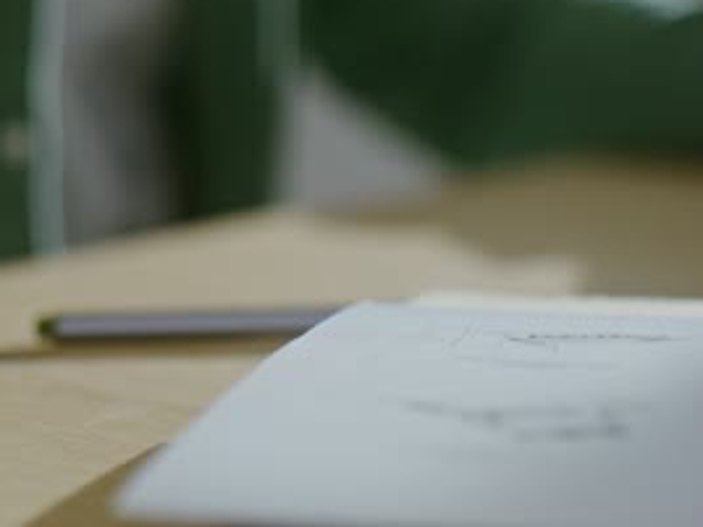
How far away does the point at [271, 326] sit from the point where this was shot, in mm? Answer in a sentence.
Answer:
The camera sees the point at [271, 326] at a depth of 1001 millimeters.
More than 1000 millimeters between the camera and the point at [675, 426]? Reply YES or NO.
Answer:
NO.
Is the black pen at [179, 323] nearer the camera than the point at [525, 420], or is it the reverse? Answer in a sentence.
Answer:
For the black pen at [179, 323] versus the point at [525, 420], closer to the camera is the point at [525, 420].
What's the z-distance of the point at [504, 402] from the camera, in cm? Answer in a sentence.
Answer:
From the viewpoint of this photo, the point at [504, 402] is 77.3 centimeters away.
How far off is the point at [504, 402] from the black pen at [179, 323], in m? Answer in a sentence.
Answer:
The vector from the black pen at [179, 323] to the point at [504, 402] has a length of 0.244 meters.
